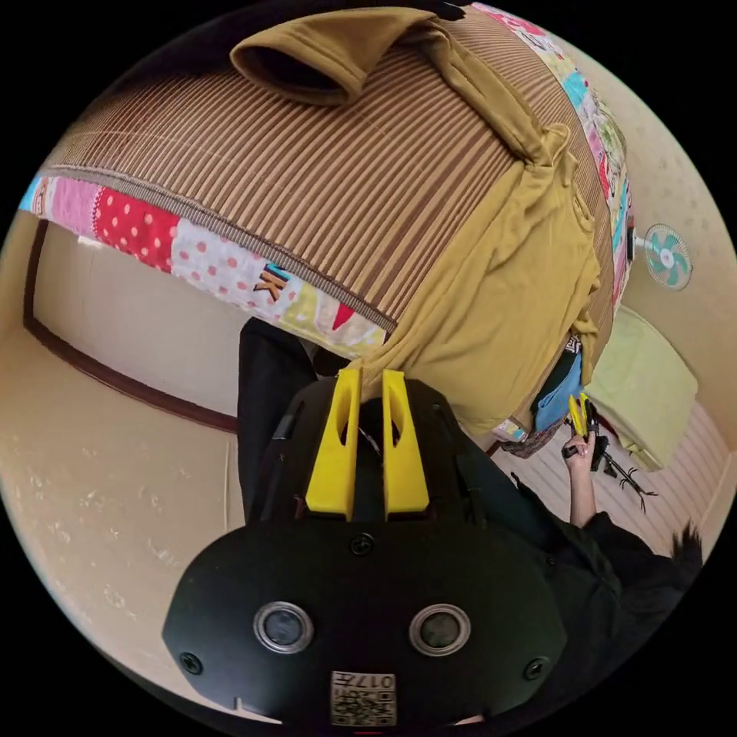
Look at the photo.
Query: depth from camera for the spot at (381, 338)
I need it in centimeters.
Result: About 32 centimeters.
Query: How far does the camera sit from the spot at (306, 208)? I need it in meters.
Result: About 0.20 meters.
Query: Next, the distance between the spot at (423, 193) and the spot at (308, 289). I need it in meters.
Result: About 0.19 meters.
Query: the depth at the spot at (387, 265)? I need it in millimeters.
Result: About 255 millimeters.
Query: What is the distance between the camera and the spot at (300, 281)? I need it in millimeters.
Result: About 238 millimeters.
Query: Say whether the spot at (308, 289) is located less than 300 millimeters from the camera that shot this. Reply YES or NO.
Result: YES.
